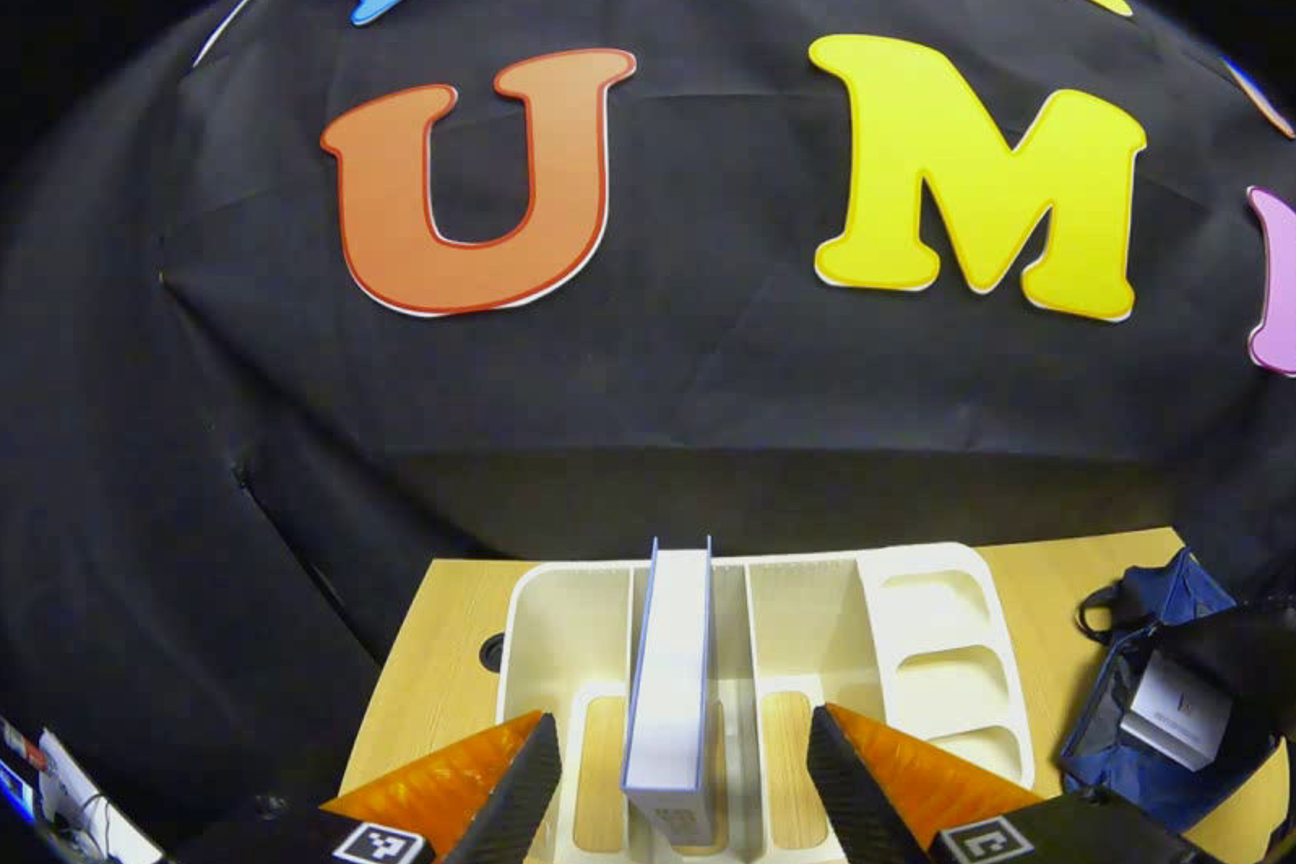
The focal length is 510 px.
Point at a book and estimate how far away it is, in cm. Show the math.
Location: (671, 689)
Edges: (629, 696), (711, 695)
Size in pixels = sqrt((711 - 629)^2 + (696 - 695)^2) = 82 px
True size ≈ 3.3 cm
Depth = focal length * true size / size in pixels = 510 * 3.3 / 82 = 20.5 cm
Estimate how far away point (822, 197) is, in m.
0.307
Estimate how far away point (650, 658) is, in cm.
20.9
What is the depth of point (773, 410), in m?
0.431
